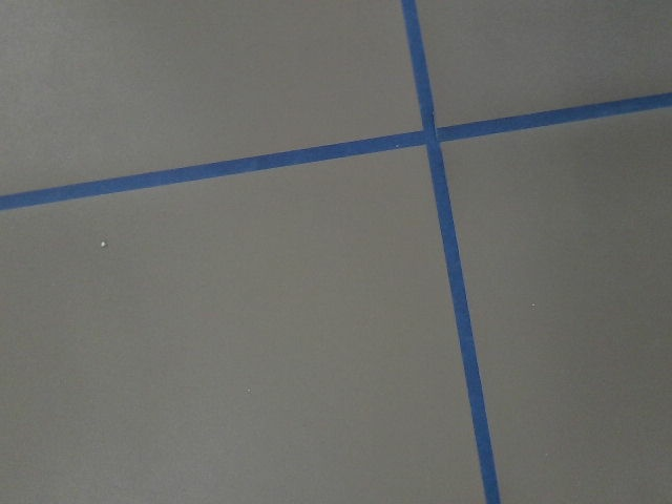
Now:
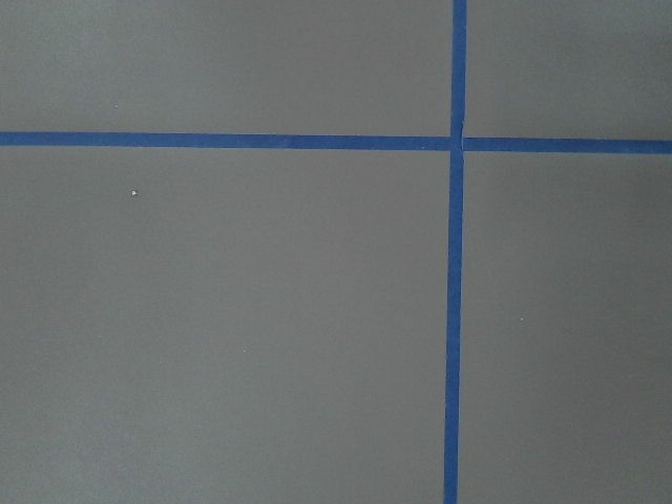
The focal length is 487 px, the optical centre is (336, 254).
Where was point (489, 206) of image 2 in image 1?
[476, 194]
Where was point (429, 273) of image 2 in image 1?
[428, 274]
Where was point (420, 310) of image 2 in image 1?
[425, 314]
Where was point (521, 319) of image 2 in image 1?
[531, 305]
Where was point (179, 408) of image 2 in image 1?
[188, 467]
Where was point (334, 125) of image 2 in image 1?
[301, 138]
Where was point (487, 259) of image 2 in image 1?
[485, 249]
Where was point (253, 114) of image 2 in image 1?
[215, 142]
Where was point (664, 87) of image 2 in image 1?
[628, 44]
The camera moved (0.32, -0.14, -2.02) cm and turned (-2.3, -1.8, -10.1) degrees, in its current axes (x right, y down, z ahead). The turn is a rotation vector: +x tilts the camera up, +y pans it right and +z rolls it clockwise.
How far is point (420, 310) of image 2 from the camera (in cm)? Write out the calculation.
Match in image 1: (425, 314)
Lens distortion: small
Corrected for the turn = (425, 314) rotated by (2.3, 1.8, 10.1) degrees = (430, 311)
Disparity in x = 430 − 420 = 10 px
Pixels from centre = 430 − 336 = 94 px
Depth = (focal length × move right − pixels from centre × move ahead) ÷ disparity = (487 × 0.32 − 94 × (-2.02)) ÷ 10 = (155.84 − (-189.88)) ÷ 10 = 345.72 ÷ 10 = 34.6 cm
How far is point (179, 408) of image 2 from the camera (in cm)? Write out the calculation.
Match in image 1: (188, 467)
Lens distortion: small
Corrected for the turn = (188, 467) rotated by (2.3, 1.8, 10.1) degrees = (174, 415)
Disparity in y = 415 − 408 = 7 px, too small to triangulate
Estimated depth ≈ 36.1 cm
